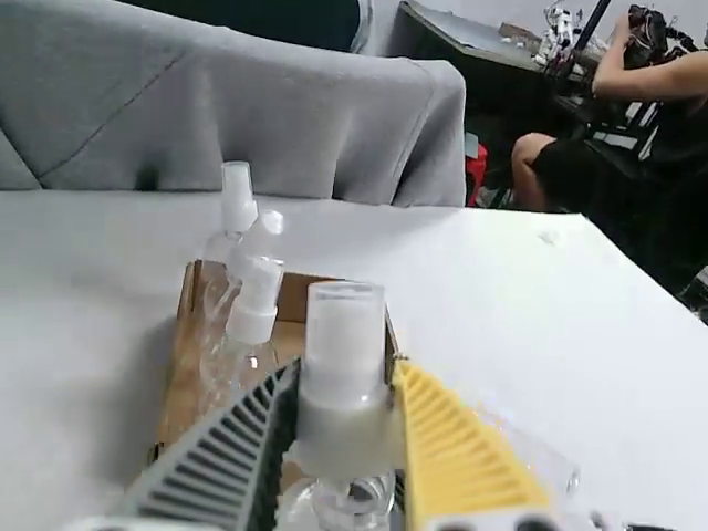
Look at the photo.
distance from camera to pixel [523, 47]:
2029 mm
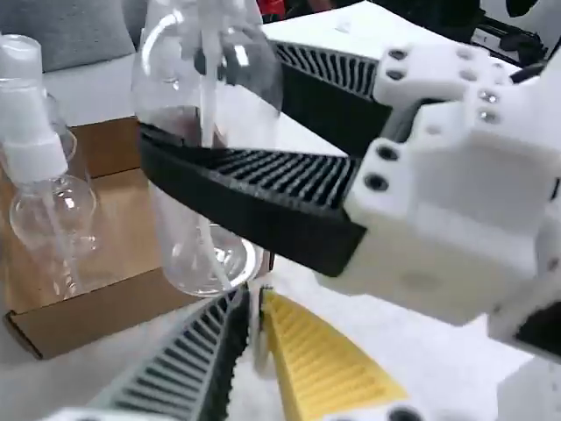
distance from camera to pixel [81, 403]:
223 mm
